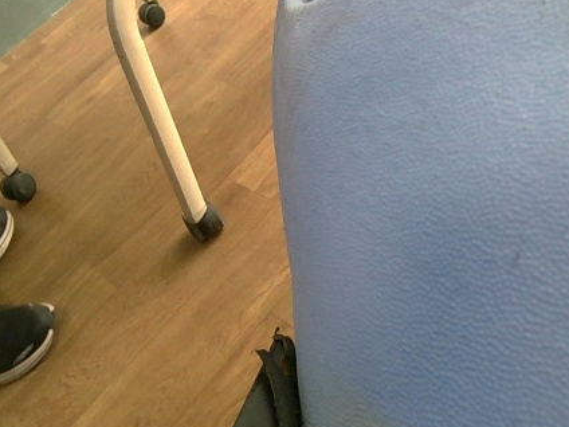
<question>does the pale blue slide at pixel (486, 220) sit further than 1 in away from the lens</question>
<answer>yes</answer>
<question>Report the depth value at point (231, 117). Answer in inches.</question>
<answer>about 36.8 in</answer>
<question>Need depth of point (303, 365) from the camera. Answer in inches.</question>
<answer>about 3.0 in</answer>
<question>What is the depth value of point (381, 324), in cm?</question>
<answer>about 6.7 cm</answer>
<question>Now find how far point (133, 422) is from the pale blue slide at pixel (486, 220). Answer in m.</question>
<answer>about 0.650 m</answer>
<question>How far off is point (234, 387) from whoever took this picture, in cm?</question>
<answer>about 61.8 cm</answer>
